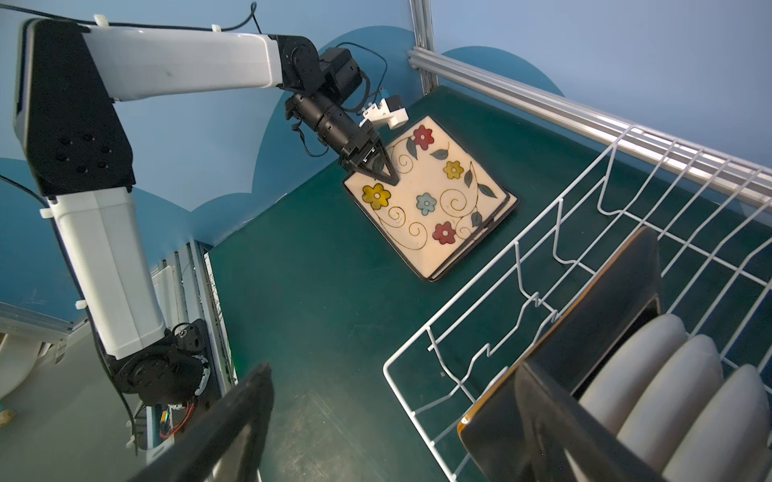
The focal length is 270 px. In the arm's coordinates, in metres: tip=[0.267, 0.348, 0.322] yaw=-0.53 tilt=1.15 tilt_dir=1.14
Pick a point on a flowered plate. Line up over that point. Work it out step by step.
Flowered plate: at (446, 205)
Going straight down, the gripper lands at: (444, 425)
Error right in the picture ~ 0.047 m
Error up in the picture ~ 0.290 m
Picture right, in the arm's axes = (cos(yaw), sin(yaw)) = (cos(-0.53), sin(-0.53)) = (0.863, -0.506)
Picture up, in the arm's axes = (-sin(yaw), cos(yaw)) = (0.506, 0.863)
Move = error right * picture right + error up * picture up = 0.047 * (0.863, -0.506) + 0.290 * (0.506, 0.863) = (0.187, 0.226) m
Target = tip + move = (0.267, 0.348) + (0.187, 0.226) = (0.454, 0.574) m
Length of the move = sqrt(0.187**2 + 0.226**2) = 0.293 m
Lined up already (within 0.02 m)? 0.293 >= 0.02, so no
